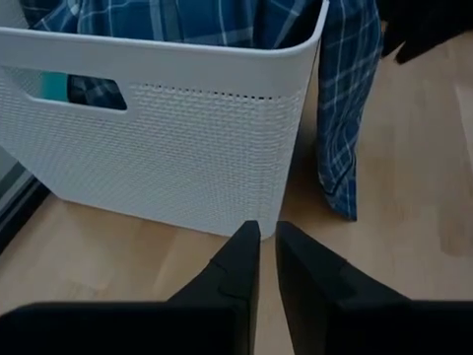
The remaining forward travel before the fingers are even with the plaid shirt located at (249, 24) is 11 centimeters.
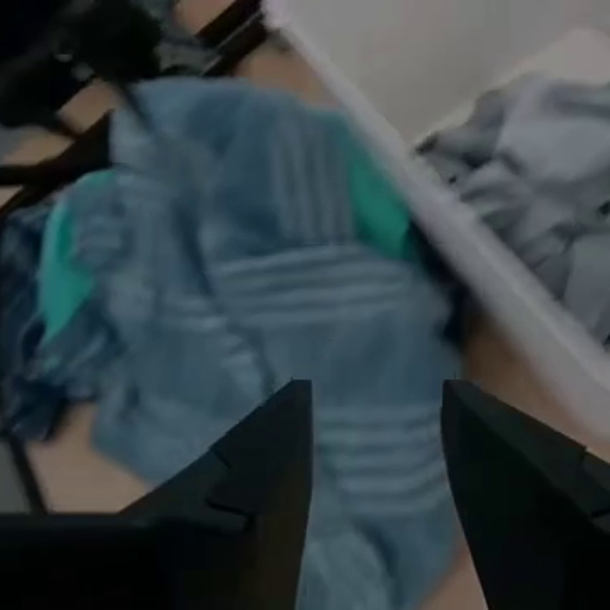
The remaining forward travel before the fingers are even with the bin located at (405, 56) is 42 centimeters.
